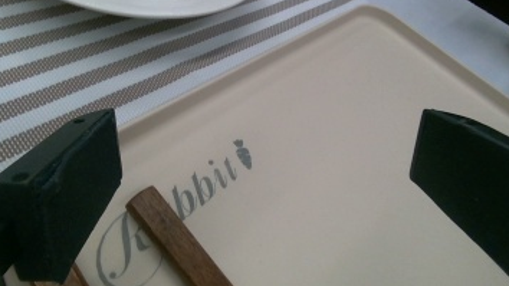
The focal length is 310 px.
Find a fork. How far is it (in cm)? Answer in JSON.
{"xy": [176, 237], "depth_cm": 14.0}
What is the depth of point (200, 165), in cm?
17.7
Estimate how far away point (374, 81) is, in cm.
27.2
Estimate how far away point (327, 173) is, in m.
0.20
